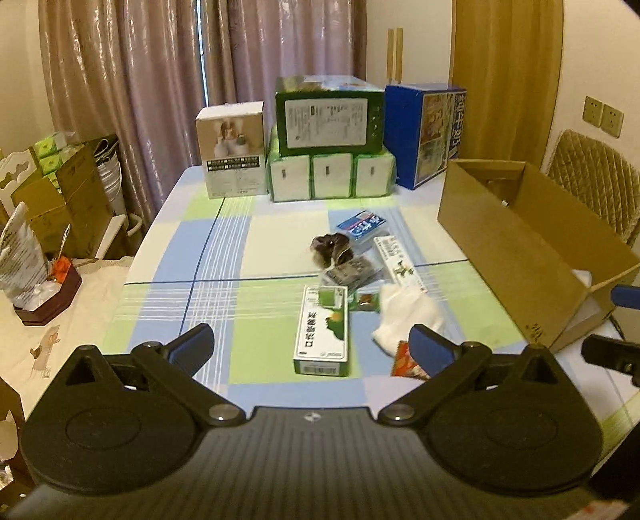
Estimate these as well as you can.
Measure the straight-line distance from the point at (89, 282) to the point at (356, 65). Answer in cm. 155.1 centimetres
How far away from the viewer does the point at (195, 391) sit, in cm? 6.7 centimetres
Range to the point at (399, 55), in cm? 92.1 centimetres
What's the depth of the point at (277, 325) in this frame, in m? 0.374 metres
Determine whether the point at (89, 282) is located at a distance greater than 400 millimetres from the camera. Yes
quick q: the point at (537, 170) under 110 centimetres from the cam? Yes
